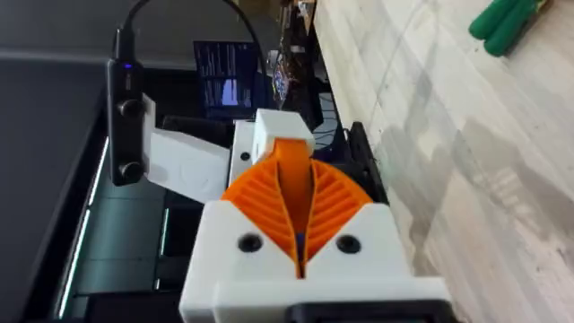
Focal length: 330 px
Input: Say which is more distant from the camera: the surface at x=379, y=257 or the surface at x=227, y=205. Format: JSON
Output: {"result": "surface at x=227, y=205"}
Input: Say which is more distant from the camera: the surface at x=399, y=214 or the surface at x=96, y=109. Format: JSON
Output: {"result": "surface at x=96, y=109"}
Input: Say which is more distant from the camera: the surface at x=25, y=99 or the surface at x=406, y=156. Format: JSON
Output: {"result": "surface at x=25, y=99"}
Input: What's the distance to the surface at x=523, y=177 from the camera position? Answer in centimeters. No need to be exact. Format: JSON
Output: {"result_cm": 21}
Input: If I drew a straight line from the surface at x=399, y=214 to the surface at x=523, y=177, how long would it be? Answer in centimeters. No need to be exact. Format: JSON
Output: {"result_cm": 17}
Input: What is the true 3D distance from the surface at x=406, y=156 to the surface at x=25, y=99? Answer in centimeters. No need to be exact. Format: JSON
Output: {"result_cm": 331}
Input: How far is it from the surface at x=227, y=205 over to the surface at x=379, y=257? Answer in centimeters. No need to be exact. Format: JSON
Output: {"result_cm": 7}
